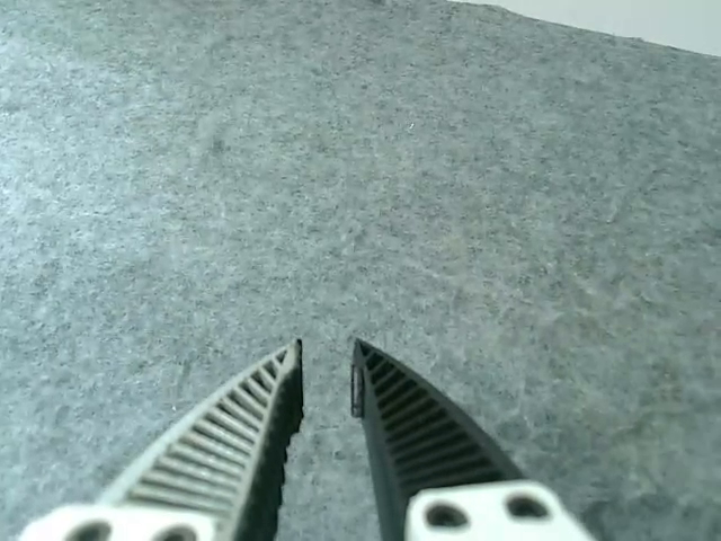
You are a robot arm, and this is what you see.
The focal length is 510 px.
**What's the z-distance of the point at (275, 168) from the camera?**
0.239 m

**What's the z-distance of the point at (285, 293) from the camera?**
0.212 m

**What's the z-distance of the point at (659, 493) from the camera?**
0.194 m

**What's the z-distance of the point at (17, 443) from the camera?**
0.183 m

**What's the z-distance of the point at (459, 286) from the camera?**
0.220 m

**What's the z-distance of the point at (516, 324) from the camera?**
0.216 m

